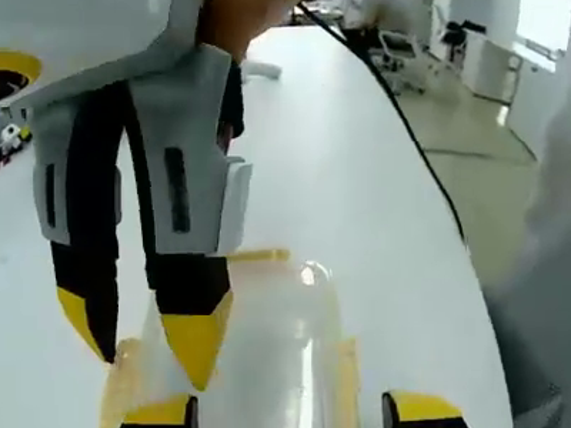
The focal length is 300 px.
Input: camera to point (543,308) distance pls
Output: The camera is 7 inches from point (543,308).
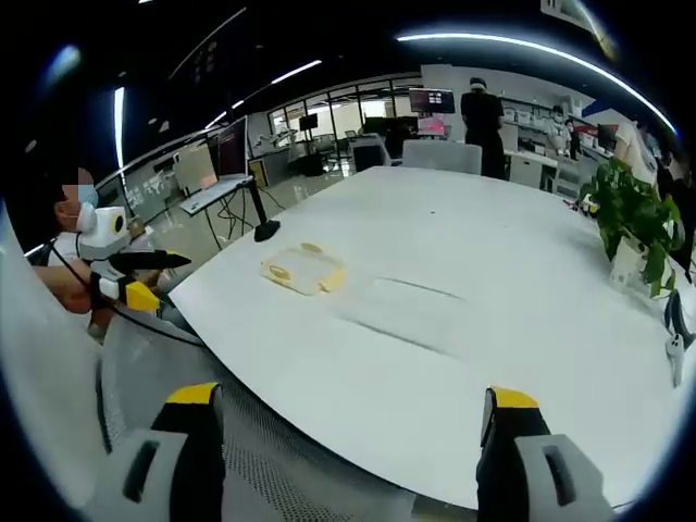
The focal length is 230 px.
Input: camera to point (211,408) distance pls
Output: The camera is 3 inches from point (211,408).
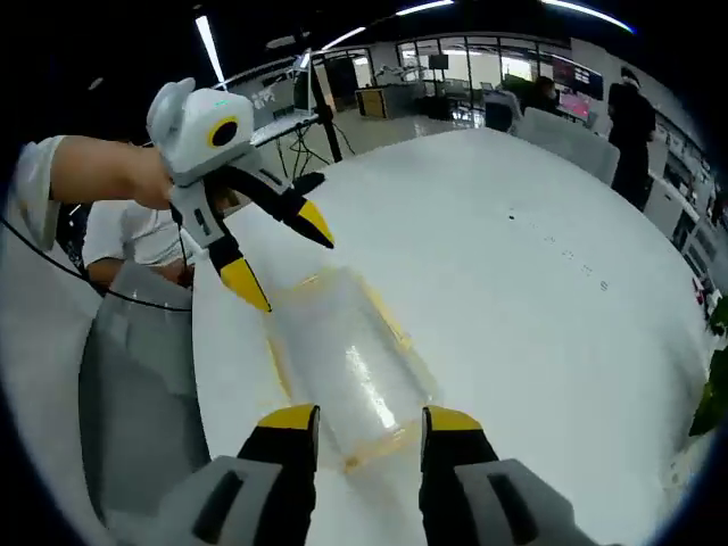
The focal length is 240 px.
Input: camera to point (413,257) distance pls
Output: The camera is 14 inches from point (413,257).
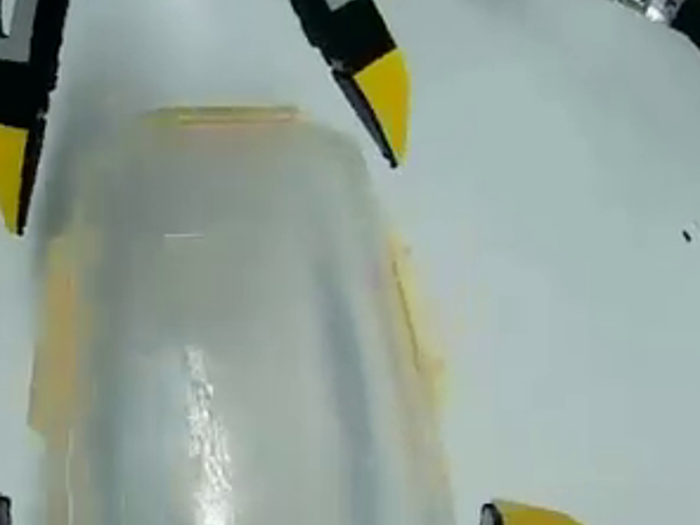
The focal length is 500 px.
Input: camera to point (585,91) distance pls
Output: The camera is 17 inches from point (585,91).
